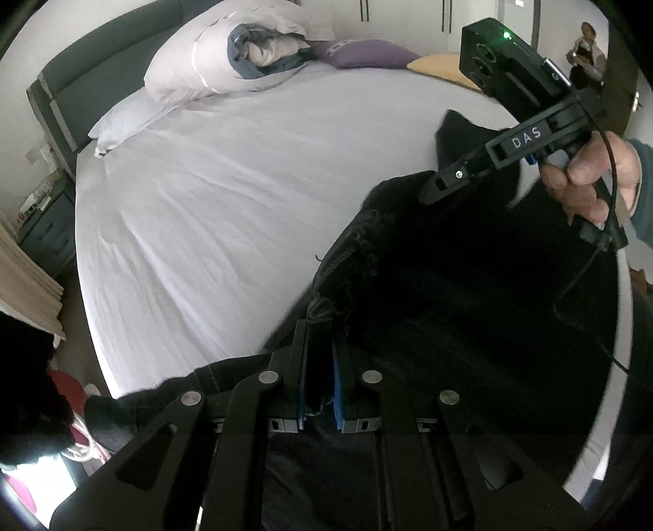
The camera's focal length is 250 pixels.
the spot at pixel [132, 115] camera distance (cm) = 68.2
the white bed at [229, 196] camera distance (cm) = 33.0
the spot at pixel [422, 398] camera distance (cm) = 6.5
